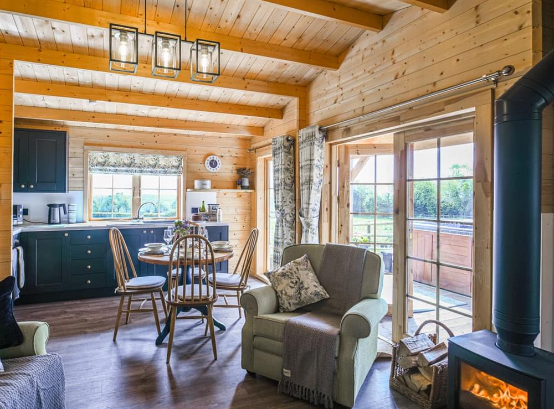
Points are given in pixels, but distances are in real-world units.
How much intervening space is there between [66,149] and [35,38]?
6.89ft

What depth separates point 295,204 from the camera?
4.42m

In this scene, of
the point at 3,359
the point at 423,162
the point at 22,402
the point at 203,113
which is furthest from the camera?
the point at 203,113

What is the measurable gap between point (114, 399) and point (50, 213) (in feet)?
11.5

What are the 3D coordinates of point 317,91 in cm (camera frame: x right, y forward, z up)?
(48, 418, 136)

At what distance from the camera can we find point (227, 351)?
311 centimetres

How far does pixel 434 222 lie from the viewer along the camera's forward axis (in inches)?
110

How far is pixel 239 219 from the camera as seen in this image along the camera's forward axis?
623cm

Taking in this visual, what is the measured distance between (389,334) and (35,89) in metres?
4.56

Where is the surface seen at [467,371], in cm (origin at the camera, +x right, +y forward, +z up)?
(106, 194, -93)

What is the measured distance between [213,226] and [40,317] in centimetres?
241

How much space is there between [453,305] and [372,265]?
2.18 feet

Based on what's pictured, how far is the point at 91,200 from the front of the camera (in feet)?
17.7

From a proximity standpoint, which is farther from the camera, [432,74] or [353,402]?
[432,74]

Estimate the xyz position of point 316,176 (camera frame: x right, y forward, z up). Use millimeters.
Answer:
(441, 3900, 308)

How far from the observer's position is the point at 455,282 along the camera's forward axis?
2623mm

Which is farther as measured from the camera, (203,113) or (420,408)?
(203,113)

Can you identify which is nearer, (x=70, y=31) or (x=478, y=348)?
(x=478, y=348)

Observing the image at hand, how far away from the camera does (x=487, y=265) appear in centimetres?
225

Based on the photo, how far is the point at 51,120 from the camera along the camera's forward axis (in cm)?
498

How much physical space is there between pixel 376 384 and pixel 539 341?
1.10 meters

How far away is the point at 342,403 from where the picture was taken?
2262 mm

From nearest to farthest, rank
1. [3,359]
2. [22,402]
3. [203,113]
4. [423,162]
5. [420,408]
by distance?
[22,402]
[3,359]
[420,408]
[423,162]
[203,113]
